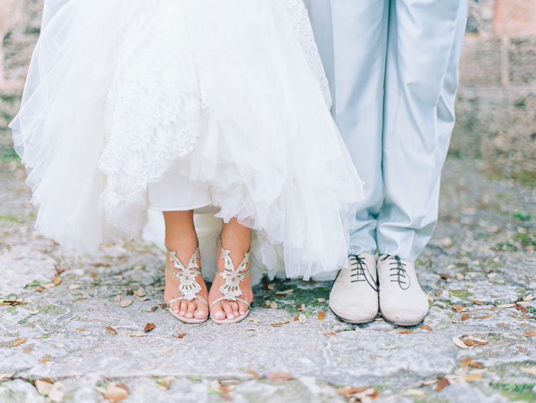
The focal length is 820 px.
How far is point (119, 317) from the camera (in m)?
1.716
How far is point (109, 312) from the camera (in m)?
1.739
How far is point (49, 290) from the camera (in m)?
1.851
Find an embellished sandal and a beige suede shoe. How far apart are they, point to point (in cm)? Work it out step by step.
Embellished sandal: at (232, 283), depth ≈ 170.6 cm
Beige suede shoe: at (400, 292), depth ≈ 168.7 cm
Offset across the image ≈ 34.8 cm
Depth offset = 170.6 − 168.7 = 1.9 cm
Total distance = √(offset across the image² + depth offset²) = √(34.8² + 1.9²) = 34.9 cm
